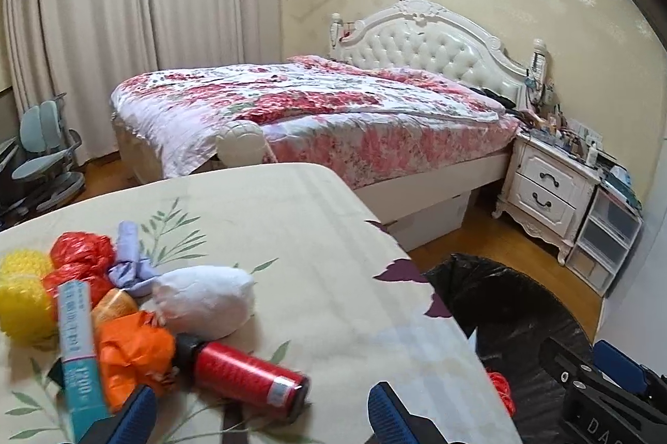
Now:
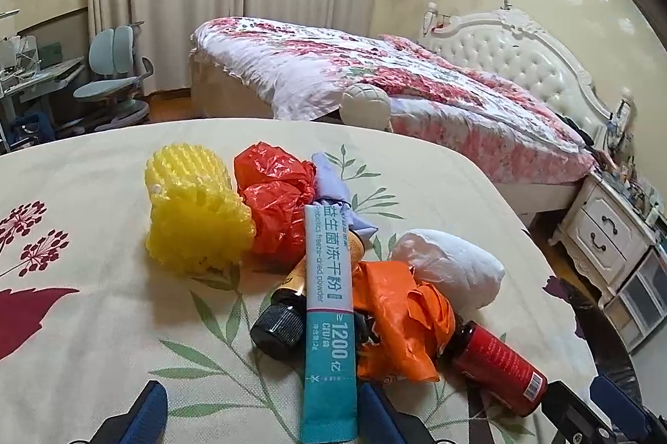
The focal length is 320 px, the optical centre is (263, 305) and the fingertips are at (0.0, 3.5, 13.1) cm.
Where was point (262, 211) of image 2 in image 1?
[52, 292]
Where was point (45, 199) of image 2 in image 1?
out of view
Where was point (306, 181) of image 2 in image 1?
[95, 255]
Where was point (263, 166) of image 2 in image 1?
[59, 255]
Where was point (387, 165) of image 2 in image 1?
[214, 205]
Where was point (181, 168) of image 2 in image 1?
[10, 271]
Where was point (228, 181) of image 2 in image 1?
[45, 270]
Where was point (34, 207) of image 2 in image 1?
out of view
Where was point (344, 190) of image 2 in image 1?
[139, 249]
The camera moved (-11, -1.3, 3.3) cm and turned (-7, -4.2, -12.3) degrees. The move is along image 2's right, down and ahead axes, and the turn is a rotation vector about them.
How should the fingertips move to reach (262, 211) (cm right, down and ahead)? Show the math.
In image 1: (52, 292)
Lens distortion: too large to triangulate
Depth by eye ~ 13.8 cm
Right of the camera ~ -0.1 cm
Down from the camera ~ -4.2 cm
From the fingertips = (right, down, depth) - fingertips = (-0.1, -4.2, 13.8) - (0.0, 3.5, 13.1) = (-0.1, -7.7, 0.7) cm
If I closed now, would that point be between the fingertips? no
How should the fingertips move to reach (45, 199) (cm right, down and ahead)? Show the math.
In image 1: out of view, so can't triangulate
Depth by eye ~ 20.6 cm
Right of the camera ~ -17.8 cm
Down from the camera ~ -8.6 cm
From the fingertips = (right, down, depth) - fingertips = (-17.8, -8.6, 20.6) - (0.0, 3.5, 13.1) = (-17.8, -12.1, 7.5) cm
If I closed now, would that point be between the fingertips? no
